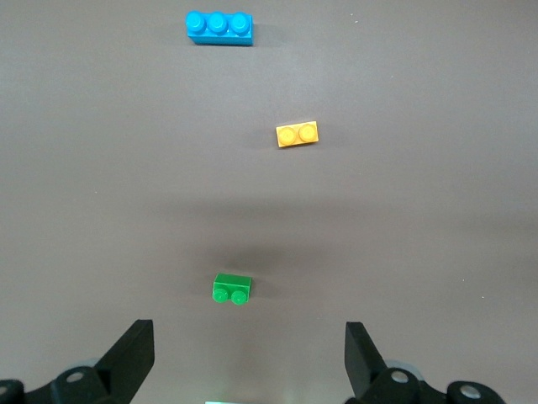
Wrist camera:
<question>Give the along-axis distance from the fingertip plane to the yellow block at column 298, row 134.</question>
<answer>14.3 in</answer>
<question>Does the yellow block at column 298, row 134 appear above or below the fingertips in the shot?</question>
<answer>above</answer>
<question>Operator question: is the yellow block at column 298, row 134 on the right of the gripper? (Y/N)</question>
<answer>Y</answer>
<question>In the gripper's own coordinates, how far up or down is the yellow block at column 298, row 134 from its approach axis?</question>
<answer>up 5.6 in</answer>
